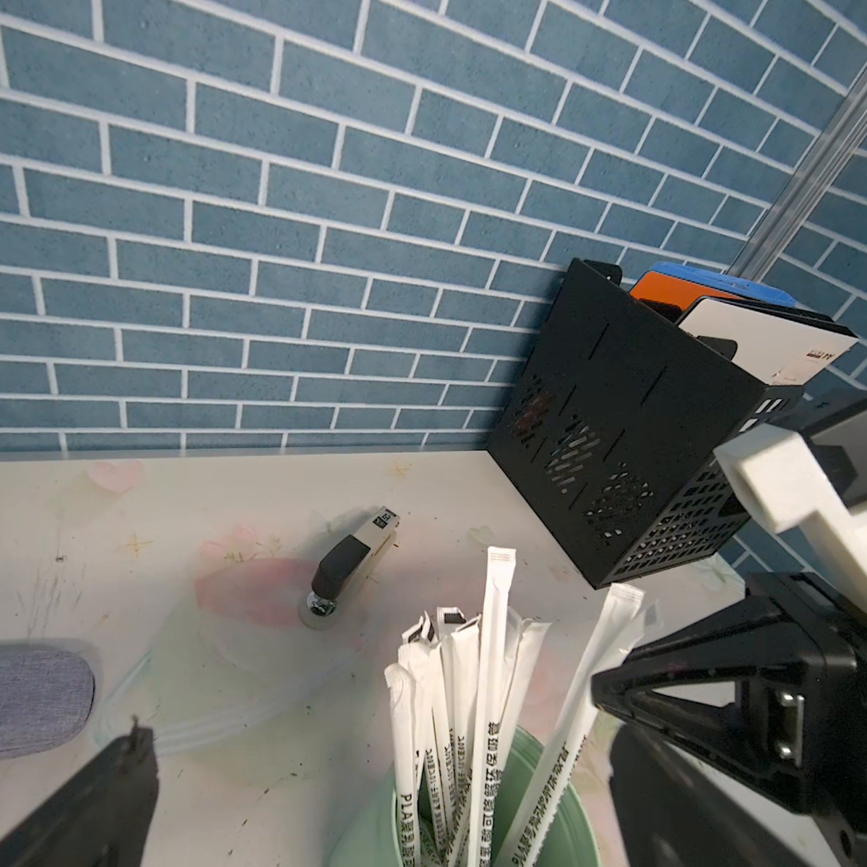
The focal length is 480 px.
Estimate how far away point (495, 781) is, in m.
0.201
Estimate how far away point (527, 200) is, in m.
0.528
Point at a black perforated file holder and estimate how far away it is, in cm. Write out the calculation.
Pixel: (625, 404)
Edges: (577, 566), (686, 333)
Apparent size = √((686 − 577)² + (566 − 333)²) = 257 px
Actual size ≈ 27.4 cm
Distance from the camera = focal length × actual size / apparent size = 480 × 27.4 / 257 = 51.2 cm
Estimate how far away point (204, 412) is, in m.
0.555
